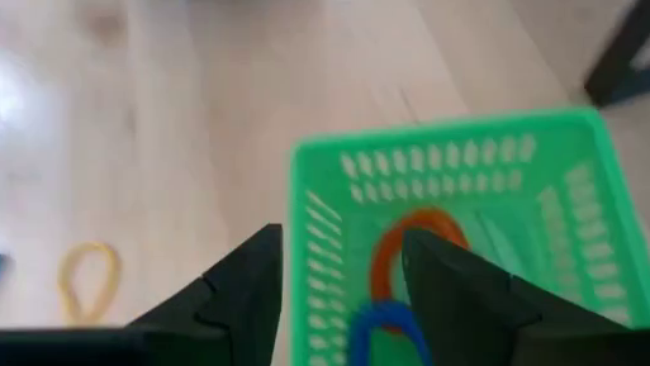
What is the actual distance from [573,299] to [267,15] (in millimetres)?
227

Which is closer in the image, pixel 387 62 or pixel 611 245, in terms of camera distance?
pixel 611 245

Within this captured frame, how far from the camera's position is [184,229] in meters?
0.23

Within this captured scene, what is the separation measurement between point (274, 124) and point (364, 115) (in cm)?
5.2

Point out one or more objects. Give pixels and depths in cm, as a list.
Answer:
- green basket (564, 167): 16.1 cm

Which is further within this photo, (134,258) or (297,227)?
(134,258)

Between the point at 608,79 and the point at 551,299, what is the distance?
0.528ft

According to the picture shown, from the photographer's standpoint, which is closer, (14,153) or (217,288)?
(217,288)

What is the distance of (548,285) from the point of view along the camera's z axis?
0.580 feet

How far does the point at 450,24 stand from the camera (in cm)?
23.6

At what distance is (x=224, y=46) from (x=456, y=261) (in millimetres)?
226

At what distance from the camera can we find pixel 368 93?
23.1cm

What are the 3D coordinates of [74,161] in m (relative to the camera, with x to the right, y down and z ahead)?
(-0.160, -0.014, 0.255)

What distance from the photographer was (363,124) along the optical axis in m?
0.23

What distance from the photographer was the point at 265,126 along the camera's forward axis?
237 millimetres

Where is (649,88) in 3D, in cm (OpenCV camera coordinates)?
(15.5, -4.5, 20.0)

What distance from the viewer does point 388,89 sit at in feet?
0.75

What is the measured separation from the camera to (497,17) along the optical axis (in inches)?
9.13
